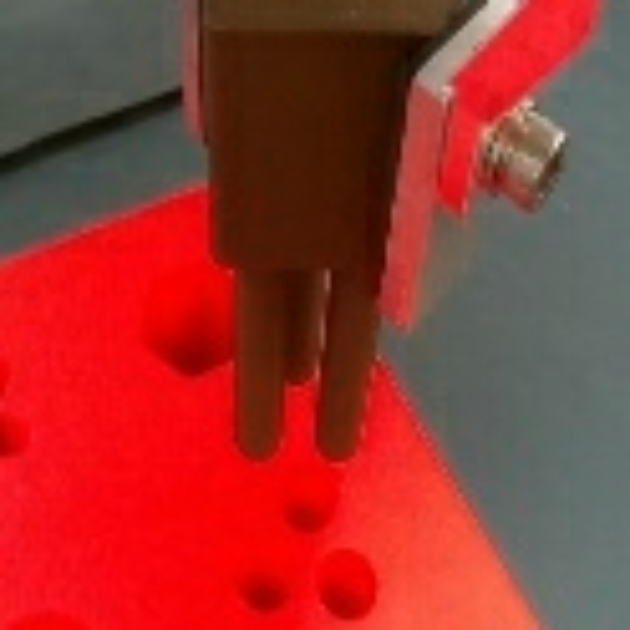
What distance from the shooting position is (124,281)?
0.24m

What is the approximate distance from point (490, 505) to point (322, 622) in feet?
0.33

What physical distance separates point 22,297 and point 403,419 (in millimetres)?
116

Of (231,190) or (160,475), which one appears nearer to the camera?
(231,190)

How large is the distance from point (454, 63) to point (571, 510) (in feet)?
0.64

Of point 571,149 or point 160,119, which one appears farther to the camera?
point 571,149

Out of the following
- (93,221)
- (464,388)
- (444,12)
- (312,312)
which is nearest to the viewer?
(444,12)

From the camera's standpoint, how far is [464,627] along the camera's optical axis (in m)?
0.19

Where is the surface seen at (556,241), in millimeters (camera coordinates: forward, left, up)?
(348, -103, 24)

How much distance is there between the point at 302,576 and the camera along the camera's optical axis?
0.647ft

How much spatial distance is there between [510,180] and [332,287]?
0.177 feet

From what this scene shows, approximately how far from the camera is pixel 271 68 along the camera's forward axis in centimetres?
11.9

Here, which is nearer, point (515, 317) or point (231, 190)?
point (231, 190)

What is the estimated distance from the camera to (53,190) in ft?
1.08

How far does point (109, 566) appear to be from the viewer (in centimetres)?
19.2

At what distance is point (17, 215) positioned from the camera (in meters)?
0.32

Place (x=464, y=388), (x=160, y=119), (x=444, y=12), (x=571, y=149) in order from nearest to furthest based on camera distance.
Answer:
(x=444, y=12)
(x=464, y=388)
(x=160, y=119)
(x=571, y=149)

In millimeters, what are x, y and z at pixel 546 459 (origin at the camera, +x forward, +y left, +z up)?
(286, -82, -39)

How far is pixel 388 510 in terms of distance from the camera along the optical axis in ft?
0.69

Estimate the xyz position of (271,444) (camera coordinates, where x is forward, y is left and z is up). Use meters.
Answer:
(0.179, 0.010, -0.022)

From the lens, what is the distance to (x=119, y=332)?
0.23 metres

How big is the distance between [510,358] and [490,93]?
211 mm
